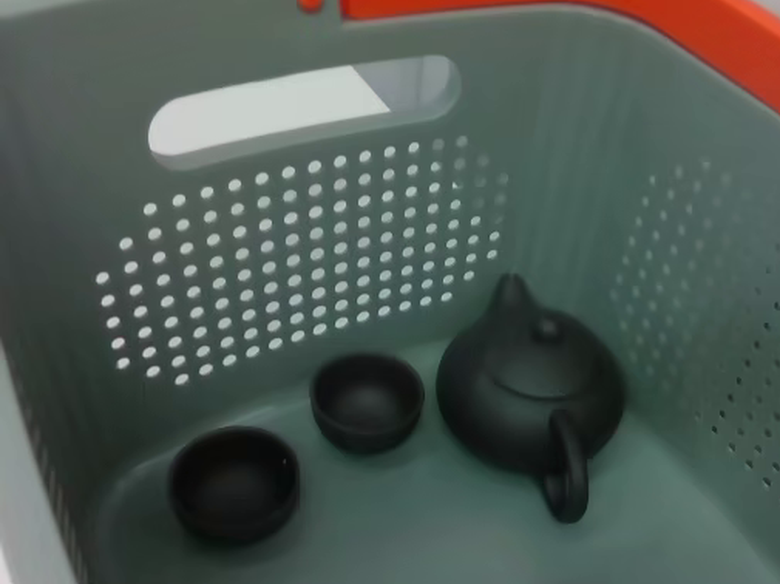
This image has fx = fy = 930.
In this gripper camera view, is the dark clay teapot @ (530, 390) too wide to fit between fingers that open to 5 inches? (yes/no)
No
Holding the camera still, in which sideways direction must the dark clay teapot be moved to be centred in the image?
left
